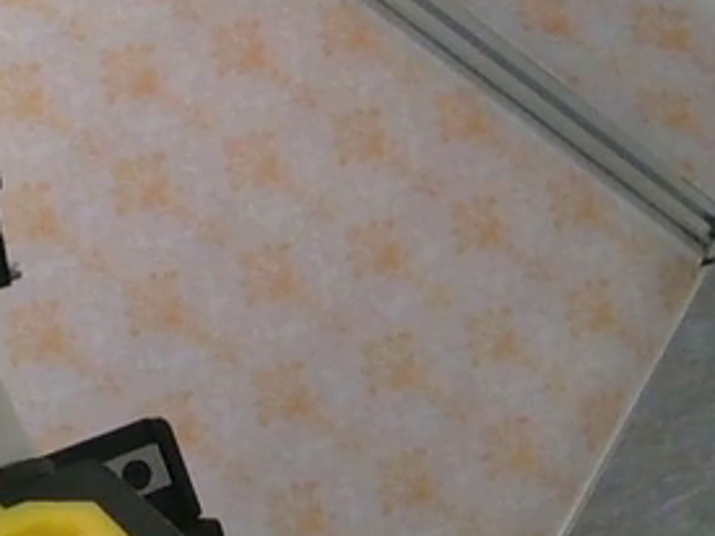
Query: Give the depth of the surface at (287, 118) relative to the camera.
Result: 83.7 cm or so.
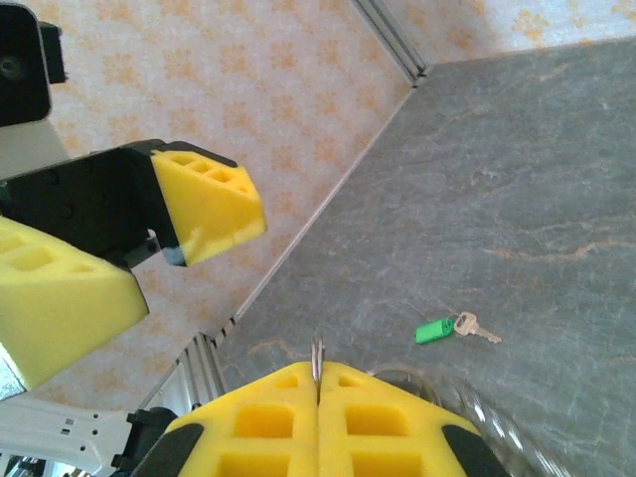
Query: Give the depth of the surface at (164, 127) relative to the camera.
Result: 67.2 cm or so.
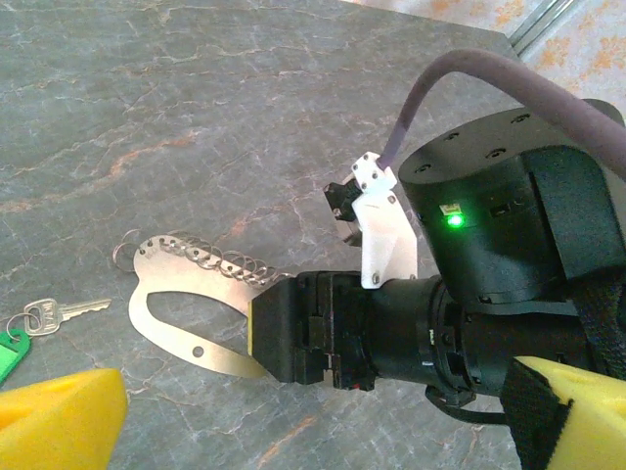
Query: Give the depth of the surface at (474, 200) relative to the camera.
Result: 12.5 cm or so.
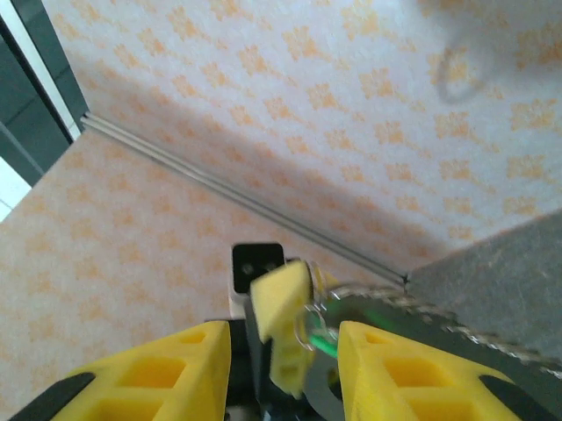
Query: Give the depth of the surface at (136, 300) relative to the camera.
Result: 77.5 cm or so.
